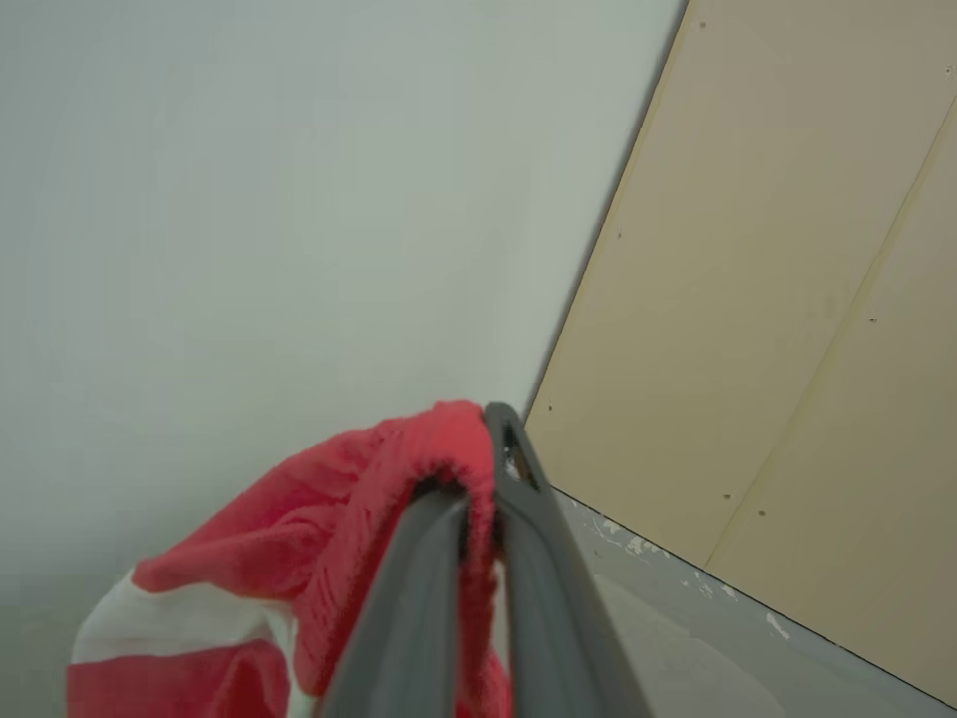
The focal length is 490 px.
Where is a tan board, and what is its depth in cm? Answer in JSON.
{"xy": [809, 83], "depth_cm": 97.7}
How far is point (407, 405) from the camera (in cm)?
87.2
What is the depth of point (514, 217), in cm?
92.0
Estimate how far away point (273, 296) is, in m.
0.543
